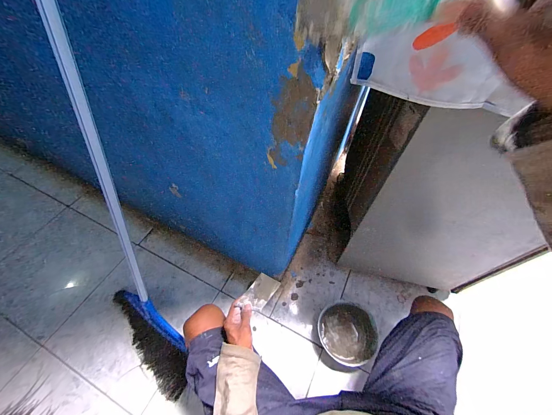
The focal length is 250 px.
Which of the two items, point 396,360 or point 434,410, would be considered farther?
point 396,360

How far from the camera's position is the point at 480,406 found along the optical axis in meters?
0.774

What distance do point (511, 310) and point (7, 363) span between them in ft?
5.055

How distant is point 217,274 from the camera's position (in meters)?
0.936

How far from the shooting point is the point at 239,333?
528 mm

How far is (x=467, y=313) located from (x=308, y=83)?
97.0 centimetres

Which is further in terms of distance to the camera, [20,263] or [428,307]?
[20,263]

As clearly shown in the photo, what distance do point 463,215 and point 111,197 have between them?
0.862m

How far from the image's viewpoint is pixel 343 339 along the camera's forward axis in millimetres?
821

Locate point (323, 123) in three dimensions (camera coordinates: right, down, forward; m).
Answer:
(0.166, -0.293, 0.855)

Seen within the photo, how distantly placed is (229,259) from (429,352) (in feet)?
2.252

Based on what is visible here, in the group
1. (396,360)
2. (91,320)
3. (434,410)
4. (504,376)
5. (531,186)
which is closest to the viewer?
(531,186)

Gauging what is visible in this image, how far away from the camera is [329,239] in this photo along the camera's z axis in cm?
102.4

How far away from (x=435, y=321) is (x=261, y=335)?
0.517 m

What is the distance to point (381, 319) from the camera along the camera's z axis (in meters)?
0.856

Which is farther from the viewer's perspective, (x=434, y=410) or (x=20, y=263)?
(x=20, y=263)

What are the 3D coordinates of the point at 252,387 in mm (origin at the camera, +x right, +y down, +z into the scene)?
(-47, 360, 492)

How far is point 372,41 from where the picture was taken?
338 mm

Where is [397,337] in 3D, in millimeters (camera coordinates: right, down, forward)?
(308, 331, 624)

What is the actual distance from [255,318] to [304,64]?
2.631ft

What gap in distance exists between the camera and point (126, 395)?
732 mm

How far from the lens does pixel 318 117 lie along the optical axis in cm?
83.9

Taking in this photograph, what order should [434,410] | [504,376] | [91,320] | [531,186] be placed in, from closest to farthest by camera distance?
1. [531,186]
2. [434,410]
3. [504,376]
4. [91,320]
